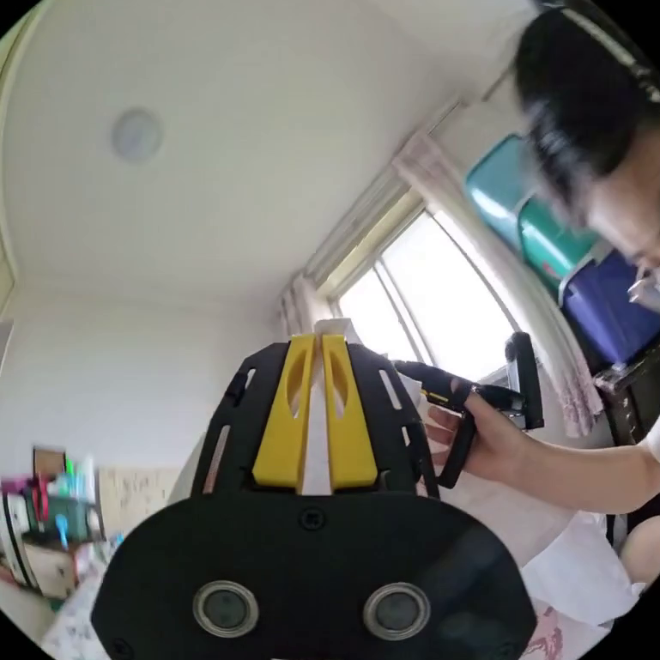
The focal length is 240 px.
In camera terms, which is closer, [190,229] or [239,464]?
[239,464]

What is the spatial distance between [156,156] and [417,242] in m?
2.735

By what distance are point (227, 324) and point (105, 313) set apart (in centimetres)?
170.3

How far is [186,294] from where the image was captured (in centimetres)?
289.7

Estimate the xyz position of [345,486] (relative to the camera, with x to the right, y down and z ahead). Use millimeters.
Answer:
(5, 44, 60)

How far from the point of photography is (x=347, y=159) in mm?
2102

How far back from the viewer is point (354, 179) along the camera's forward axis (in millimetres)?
2352

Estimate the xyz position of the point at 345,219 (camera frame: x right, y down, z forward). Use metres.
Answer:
(0.197, -1.355, 2.783)

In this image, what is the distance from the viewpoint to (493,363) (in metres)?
1.825

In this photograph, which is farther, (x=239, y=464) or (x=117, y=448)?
(x=117, y=448)

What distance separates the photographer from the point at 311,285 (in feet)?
10.970

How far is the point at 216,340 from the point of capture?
305.8cm

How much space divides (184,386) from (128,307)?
129.4 centimetres

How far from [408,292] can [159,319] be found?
3.088m

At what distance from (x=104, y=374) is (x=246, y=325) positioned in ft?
6.801

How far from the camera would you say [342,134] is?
6.047ft

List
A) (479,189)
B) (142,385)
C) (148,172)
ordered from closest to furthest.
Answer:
(479,189) → (148,172) → (142,385)

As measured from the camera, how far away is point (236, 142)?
1.615 meters

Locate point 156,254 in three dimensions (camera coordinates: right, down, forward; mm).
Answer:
(-1941, -856, 2211)

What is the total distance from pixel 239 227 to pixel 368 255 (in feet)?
5.272

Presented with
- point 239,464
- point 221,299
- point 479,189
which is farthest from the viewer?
point 221,299

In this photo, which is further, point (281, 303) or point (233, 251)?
point (281, 303)

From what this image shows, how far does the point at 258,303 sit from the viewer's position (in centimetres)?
364.1
